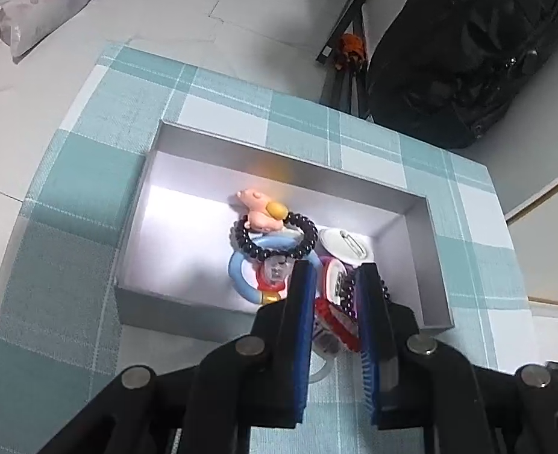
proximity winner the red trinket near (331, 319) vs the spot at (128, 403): The spot at (128, 403)
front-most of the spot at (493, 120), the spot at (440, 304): The spot at (440, 304)
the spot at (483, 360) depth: 10.4 in
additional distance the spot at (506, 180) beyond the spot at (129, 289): 13.0 in
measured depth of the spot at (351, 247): 10.7 in
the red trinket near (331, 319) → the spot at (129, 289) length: 3.3 in
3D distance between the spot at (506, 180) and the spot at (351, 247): 14.1 in
